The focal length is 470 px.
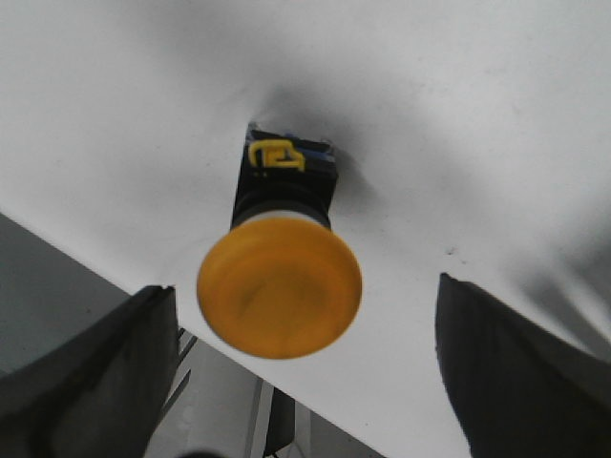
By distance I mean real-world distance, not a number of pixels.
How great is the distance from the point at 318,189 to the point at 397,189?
52mm

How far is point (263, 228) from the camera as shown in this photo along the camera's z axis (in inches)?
4.04

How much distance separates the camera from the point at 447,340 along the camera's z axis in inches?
4.43

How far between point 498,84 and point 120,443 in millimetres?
154

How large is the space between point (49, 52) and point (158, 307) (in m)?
0.10

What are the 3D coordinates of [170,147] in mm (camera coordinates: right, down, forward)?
(-49, -22, 169)

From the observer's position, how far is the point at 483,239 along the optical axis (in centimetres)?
19.4

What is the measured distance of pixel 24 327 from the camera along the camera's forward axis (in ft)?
3.73

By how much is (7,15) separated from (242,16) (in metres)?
0.07

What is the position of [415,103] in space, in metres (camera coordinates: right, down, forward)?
(0.039, -0.037, 0.166)

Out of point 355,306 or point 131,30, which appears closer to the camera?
point 355,306

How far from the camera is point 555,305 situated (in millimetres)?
212

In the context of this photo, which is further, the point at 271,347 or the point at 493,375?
the point at 271,347

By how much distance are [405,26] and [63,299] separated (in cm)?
114.3

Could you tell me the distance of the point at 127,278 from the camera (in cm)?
19.4

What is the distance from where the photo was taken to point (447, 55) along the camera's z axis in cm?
16.0

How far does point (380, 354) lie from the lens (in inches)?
8.64

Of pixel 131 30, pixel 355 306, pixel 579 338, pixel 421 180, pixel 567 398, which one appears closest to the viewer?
pixel 567 398

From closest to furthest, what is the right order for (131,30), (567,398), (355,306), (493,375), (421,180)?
(567,398)
(493,375)
(355,306)
(131,30)
(421,180)

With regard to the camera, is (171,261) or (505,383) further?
(171,261)

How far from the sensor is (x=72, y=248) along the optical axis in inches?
7.34

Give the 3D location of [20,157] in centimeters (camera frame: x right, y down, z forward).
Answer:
(-10.1, -1.8, 16.8)

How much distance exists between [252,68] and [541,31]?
0.10 metres
